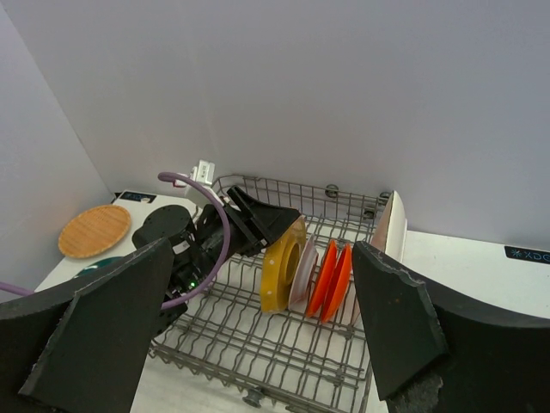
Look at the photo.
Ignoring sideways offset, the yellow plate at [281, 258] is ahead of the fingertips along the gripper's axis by 0.20 meters.
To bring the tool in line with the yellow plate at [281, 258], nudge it right.
